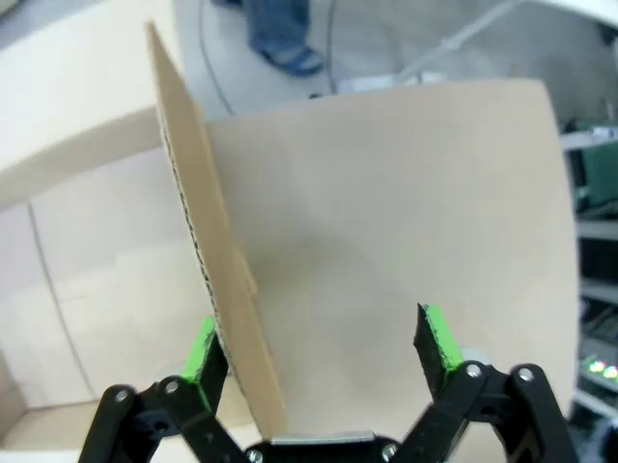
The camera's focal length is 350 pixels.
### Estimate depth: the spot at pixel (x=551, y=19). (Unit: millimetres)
1381 mm

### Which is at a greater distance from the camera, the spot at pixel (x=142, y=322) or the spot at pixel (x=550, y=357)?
the spot at pixel (x=550, y=357)

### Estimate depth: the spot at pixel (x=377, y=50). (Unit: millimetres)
1207 mm

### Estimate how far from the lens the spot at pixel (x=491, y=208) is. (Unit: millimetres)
397 mm

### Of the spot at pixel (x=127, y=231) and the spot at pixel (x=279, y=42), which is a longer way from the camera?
the spot at pixel (x=279, y=42)

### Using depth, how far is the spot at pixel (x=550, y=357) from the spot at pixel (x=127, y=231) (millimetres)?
600 mm

